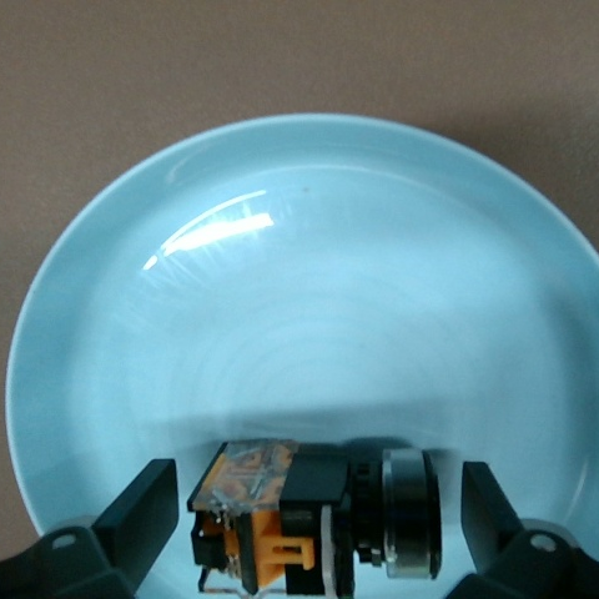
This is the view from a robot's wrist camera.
Looking at this photo, what's the depth of the light blue plate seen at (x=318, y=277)? roughly 5.5 in
In image space from the wrist cam, does the gripper go up or down toward the light blue plate? up
